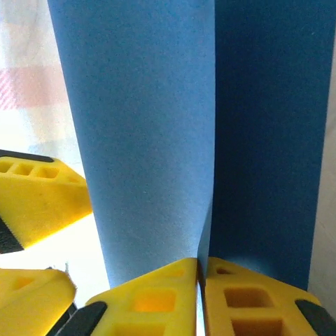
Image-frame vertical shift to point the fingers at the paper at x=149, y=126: up
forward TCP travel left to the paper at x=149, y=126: 3 cm
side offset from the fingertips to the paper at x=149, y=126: left 2 cm
